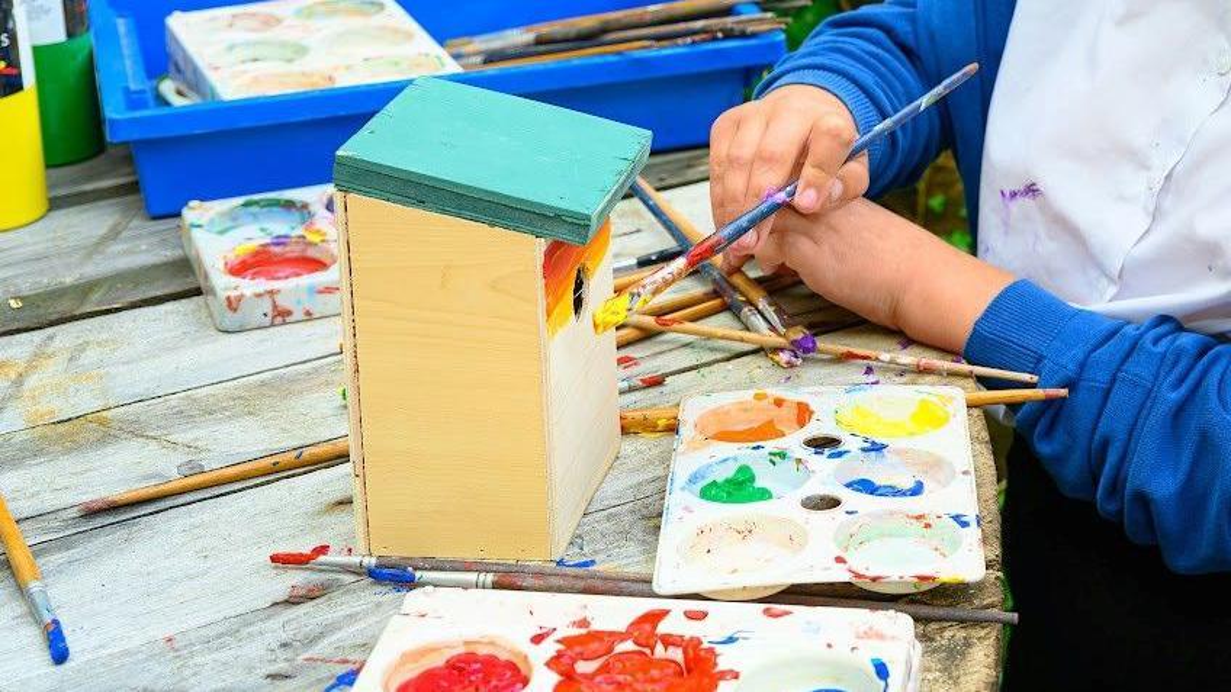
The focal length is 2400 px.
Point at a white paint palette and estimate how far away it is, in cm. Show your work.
Pixel: (822, 492)
Endpoints: (665, 504), (973, 480)
Size in the image = sqrt((973 - 665)**2 + (504 - 480)**2) = 309 px
Real size ~ 12.5 cm
Distance = focal length * real size / size in the image = 2400 * 12.5 / 309 = 97.1 cm
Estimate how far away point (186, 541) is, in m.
0.988
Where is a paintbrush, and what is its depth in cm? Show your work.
Pixel: (646, 591)
Endpoints: (367, 573), (1016, 617)
Size in the image = sqrt((1016 - 367)**2 + (617 - 573)**2) = 650 px
Real size ~ 25.4 cm
Distance = focal length * real size / size in the image = 2400 * 25.4 / 650 = 93.8 cm
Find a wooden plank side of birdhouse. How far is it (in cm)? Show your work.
Pixel: (446, 383)
Endpoints: (426, 212), (472, 557)
Size in the image = sqrt((472 - 426)**2 + (557 - 212)**2) = 348 px
Real size ~ 13.8 cm
Distance = focal length * real size / size in the image = 2400 * 13.8 / 348 = 95.2 cm
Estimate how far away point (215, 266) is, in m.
1.201
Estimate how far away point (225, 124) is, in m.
1.304
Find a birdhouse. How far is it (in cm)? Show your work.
Pixel: (478, 318)
Endpoints: (469, 557), (487, 92)
Size in the image = sqrt((487 - 469)**2 + (557 - 92)**2) = 465 px
Real size ~ 18.6 cm
Distance = focal length * real size / size in the image = 2400 * 18.6 / 465 = 96.0 cm
